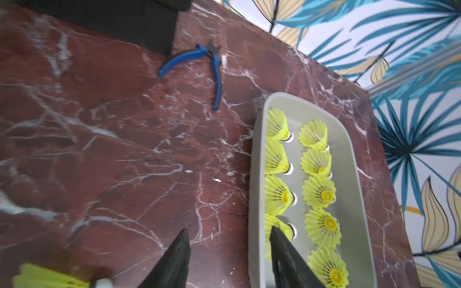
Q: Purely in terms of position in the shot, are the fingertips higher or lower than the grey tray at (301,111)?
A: lower
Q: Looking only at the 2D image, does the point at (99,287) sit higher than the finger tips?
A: no
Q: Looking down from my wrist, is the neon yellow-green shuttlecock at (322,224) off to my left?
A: no
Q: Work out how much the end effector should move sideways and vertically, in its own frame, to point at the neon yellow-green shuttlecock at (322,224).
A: right 18.5 centimetres, down 19.2 centimetres
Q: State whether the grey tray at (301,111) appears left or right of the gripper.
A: right
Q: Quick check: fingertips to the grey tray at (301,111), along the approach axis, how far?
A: 29.3 centimetres
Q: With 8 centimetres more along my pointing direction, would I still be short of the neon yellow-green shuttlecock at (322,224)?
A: yes
